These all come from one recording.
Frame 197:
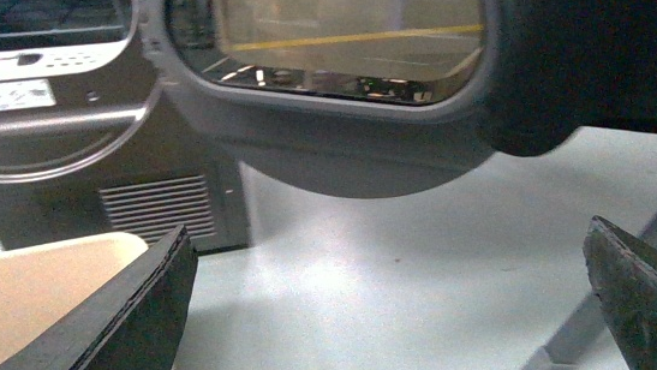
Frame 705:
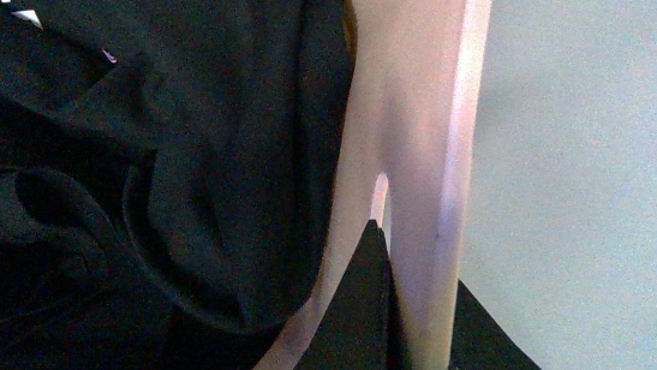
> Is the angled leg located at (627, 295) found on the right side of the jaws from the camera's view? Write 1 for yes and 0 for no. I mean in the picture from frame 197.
1
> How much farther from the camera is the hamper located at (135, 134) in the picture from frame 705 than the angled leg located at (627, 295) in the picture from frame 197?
132 mm
